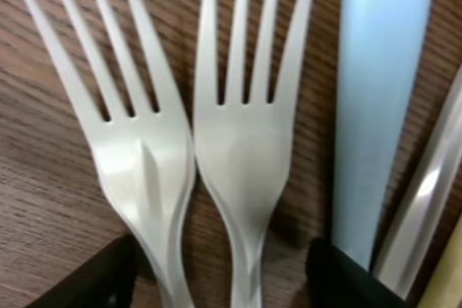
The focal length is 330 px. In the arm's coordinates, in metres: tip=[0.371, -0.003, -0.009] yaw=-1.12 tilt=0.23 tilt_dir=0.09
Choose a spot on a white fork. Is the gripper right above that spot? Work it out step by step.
White fork: at (242, 130)
Where the gripper would land: (220, 242)
Error right in the image ≈ 0.005 m
Error up in the image ≈ 0.035 m
Image right, in the arm's axes = (cos(yaw), sin(yaw)) = (cos(-1.12), sin(-1.12)) = (0.436, -0.900)
Image up, in the arm's axes = (-sin(yaw), cos(yaw)) = (0.900, 0.436)
Move = error right · image right + error up · image up = 0.005 · (0.436, -0.900) + 0.035 · (0.900, 0.436) = (0.034, 0.011) m
Goal = tip + move = (0.371, -0.003) + (0.034, 0.011) = (0.405, 0.008) m
Length of the move = √(0.034² + 0.011²) = 0.036 m
Lined up (within 0.02 m)? 0.036 ≥ 0.02, so no
